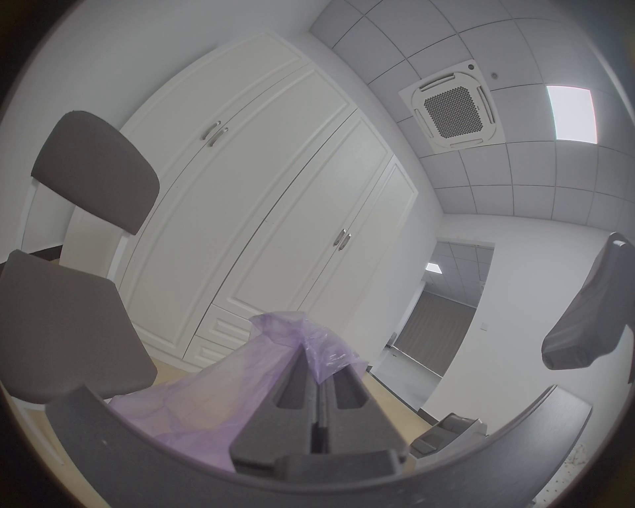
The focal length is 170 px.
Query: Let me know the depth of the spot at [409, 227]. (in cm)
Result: 207.5 centimeters
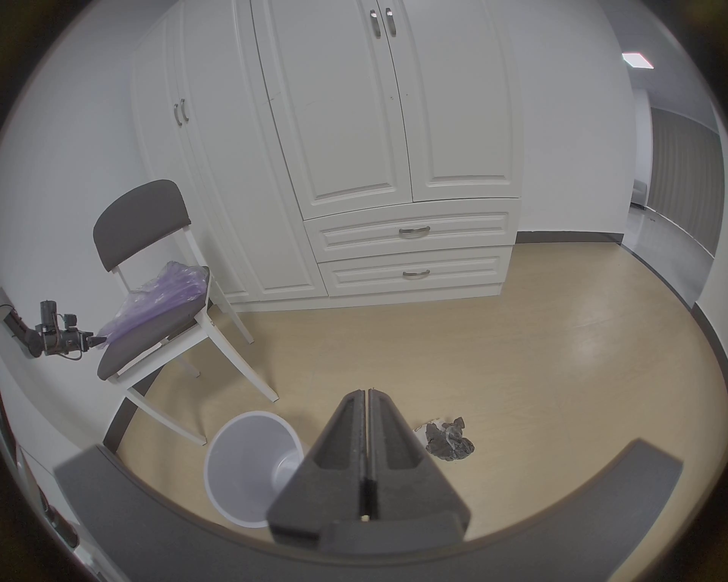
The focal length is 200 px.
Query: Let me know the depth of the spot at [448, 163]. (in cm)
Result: 52.3 centimeters
